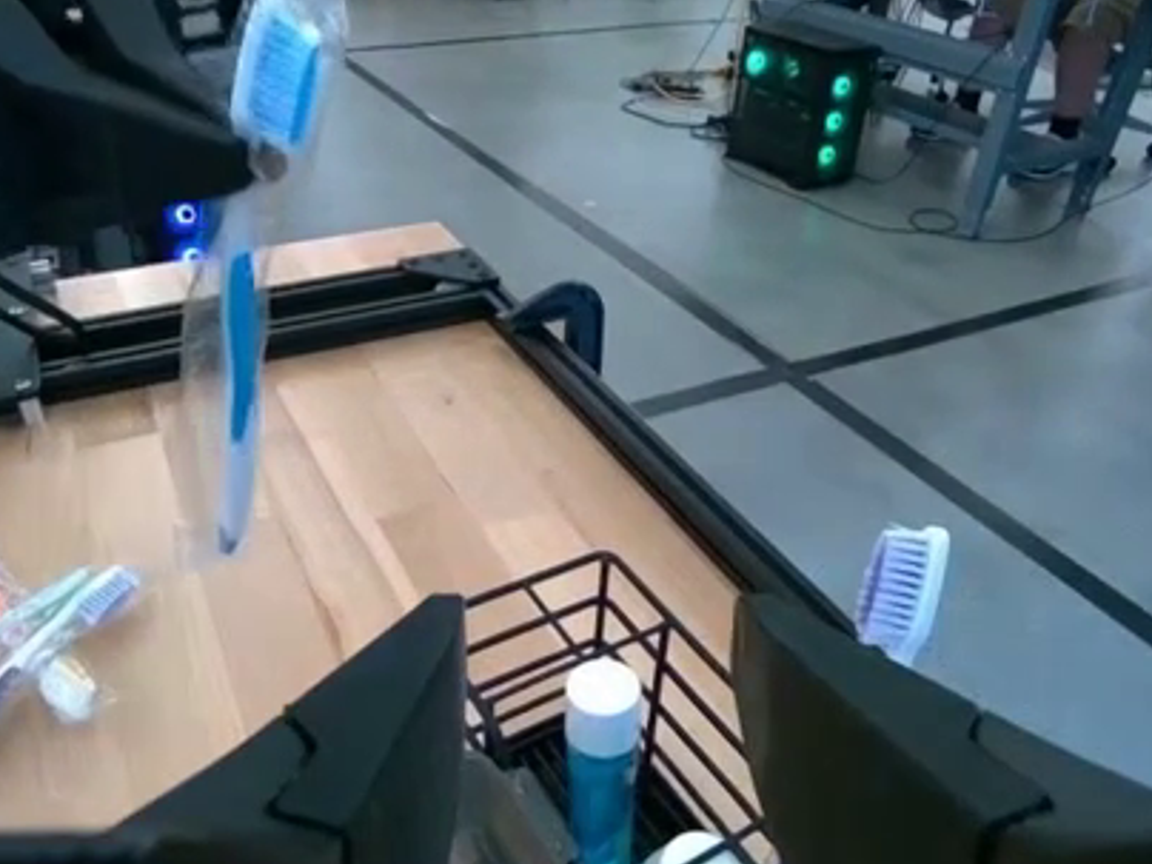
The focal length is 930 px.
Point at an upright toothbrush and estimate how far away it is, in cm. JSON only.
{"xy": [899, 588], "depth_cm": 22.6}
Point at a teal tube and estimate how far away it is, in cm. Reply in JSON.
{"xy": [600, 765], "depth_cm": 28.1}
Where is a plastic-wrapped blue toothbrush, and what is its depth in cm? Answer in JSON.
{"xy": [243, 272], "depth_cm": 23.9}
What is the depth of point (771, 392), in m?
2.233
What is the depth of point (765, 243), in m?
2.952
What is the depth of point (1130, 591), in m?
1.699
